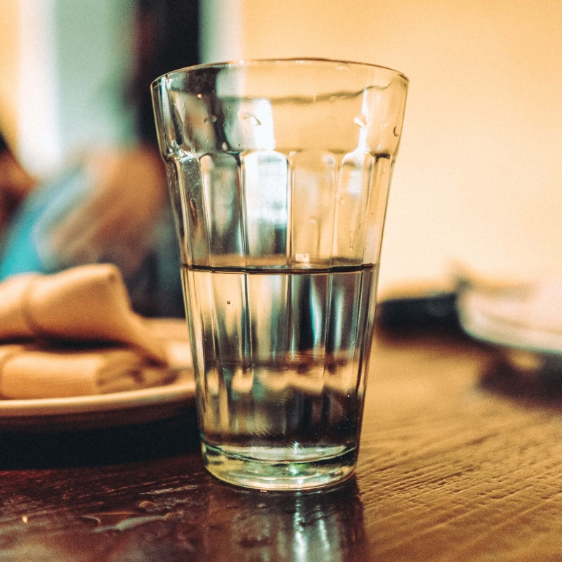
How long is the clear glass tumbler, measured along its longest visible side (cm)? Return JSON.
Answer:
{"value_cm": 13.8}
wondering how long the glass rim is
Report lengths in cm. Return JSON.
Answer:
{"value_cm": 8.0}
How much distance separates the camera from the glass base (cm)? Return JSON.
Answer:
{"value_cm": 28.2}
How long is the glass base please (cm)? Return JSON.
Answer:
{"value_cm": 4.8}
